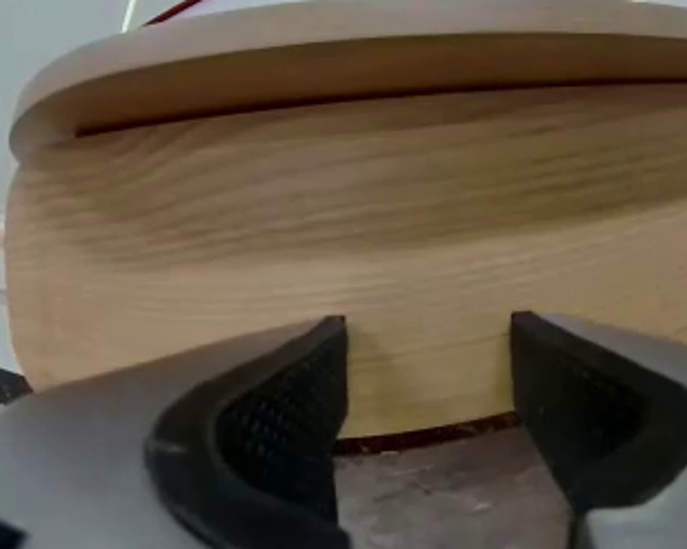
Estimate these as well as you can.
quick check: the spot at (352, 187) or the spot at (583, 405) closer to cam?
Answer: the spot at (583, 405)
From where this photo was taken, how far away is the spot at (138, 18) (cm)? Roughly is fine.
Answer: 84 centimeters
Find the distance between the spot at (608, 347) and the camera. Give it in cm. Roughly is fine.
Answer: 6 centimeters
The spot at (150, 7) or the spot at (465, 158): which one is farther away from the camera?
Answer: the spot at (150, 7)
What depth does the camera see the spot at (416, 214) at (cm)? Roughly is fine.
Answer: 10 centimeters
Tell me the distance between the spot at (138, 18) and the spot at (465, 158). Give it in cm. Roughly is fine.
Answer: 127 centimeters
